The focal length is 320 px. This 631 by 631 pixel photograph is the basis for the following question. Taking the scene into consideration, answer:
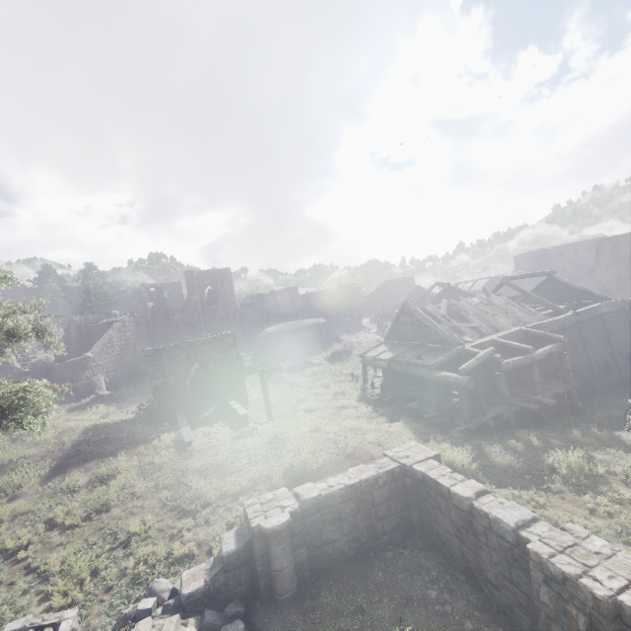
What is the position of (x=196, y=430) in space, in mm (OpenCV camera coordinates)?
(-6684, 6462, 17750)

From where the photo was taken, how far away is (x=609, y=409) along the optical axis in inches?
693

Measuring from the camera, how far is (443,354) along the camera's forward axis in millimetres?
19156

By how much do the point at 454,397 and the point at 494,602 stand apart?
43.0 feet

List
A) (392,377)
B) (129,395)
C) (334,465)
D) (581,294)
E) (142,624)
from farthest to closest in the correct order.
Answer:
(129,395) > (581,294) > (392,377) > (334,465) > (142,624)

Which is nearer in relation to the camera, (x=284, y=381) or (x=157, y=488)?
(x=157, y=488)

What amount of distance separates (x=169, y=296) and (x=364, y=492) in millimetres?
68089

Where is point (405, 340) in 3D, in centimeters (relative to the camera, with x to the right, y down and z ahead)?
(688, 192, 2405)

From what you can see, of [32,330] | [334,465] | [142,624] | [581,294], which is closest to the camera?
[142,624]

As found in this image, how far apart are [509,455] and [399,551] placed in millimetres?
6947

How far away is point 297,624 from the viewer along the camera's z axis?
725 cm

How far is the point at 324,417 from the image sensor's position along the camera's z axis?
20.3 m

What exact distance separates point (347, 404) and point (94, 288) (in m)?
42.7

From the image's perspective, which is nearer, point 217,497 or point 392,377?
point 217,497

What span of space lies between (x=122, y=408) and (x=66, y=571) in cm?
1838

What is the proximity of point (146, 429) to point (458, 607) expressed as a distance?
658 inches

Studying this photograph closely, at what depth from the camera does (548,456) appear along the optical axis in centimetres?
1267

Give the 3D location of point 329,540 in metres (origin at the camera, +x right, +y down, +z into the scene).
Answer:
(0.40, 6.31, 8.84)

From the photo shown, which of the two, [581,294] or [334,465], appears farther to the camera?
[581,294]

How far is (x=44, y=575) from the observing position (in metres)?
9.27

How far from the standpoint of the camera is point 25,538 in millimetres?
10703

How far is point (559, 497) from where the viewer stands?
1082 centimetres

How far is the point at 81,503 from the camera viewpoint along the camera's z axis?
12.7 metres
